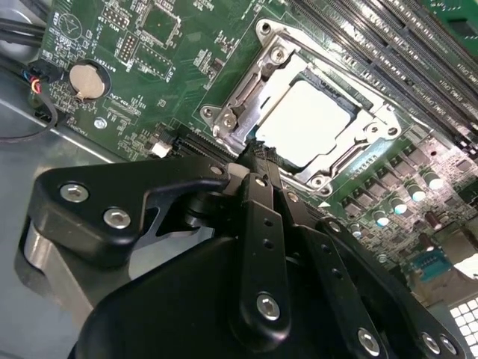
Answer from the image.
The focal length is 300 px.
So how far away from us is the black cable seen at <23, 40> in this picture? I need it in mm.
Close to 170 mm.
